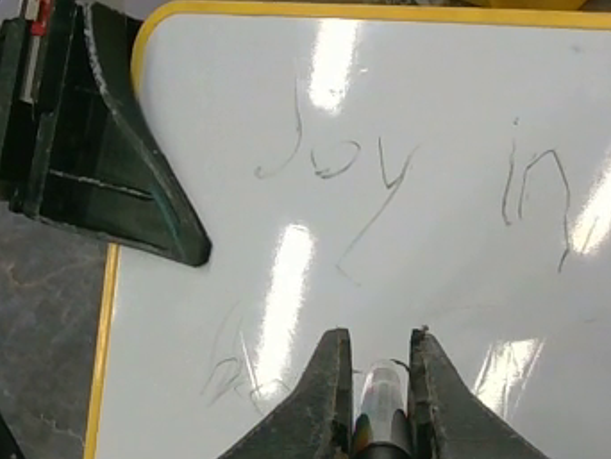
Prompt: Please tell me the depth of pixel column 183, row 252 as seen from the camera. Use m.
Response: Approx. 0.313 m.

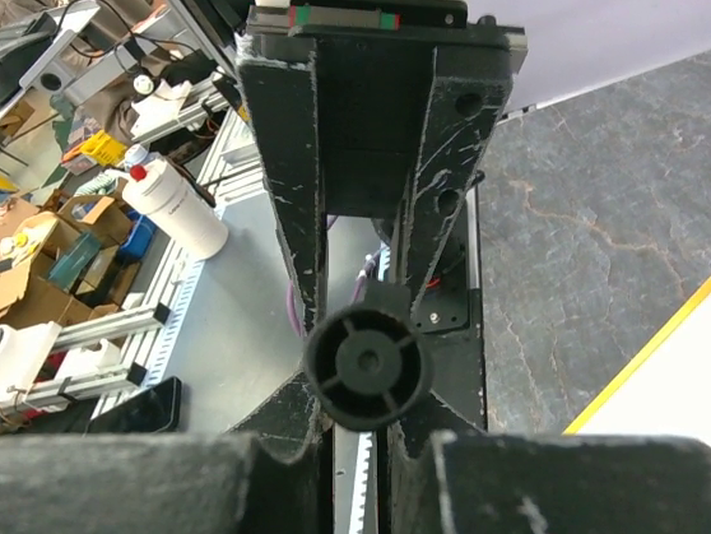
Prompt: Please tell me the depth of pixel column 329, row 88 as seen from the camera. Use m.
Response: Approx. 0.151 m.

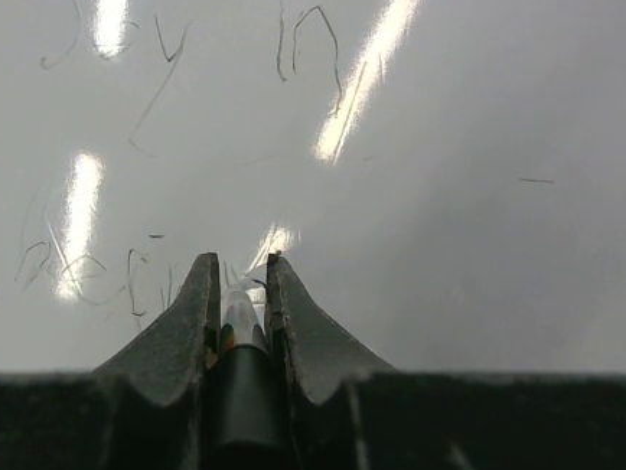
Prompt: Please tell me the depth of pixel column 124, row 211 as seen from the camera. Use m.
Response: Approx. 0.237 m.

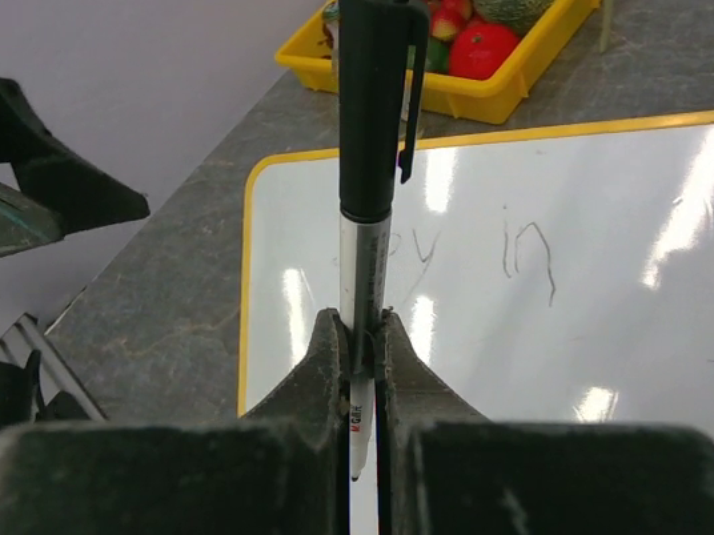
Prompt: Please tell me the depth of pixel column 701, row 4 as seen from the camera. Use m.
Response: Approx. 0.509 m.

